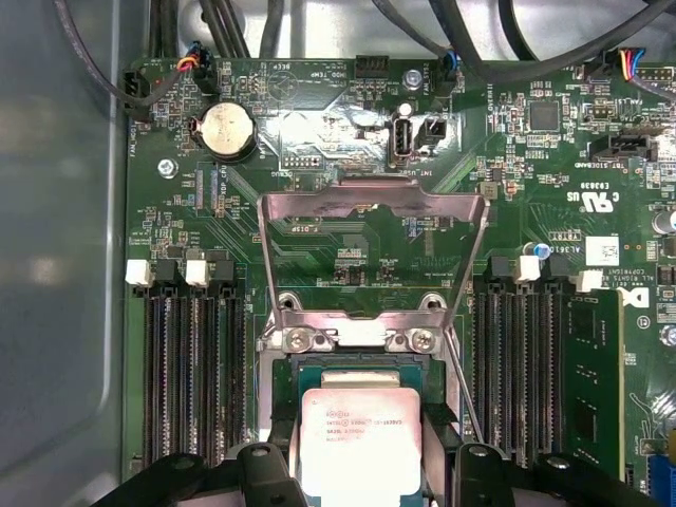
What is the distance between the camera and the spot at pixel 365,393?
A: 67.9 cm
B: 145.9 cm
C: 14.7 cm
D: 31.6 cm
C
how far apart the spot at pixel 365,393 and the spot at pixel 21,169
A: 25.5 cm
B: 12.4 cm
B
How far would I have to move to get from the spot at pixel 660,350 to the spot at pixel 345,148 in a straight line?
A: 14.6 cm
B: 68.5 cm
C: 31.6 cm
A
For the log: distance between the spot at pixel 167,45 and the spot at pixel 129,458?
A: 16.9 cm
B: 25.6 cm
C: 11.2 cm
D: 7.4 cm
A
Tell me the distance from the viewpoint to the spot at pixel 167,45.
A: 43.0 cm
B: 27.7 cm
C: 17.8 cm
C
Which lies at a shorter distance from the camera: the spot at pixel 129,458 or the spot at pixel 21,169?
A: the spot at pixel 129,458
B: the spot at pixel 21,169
B
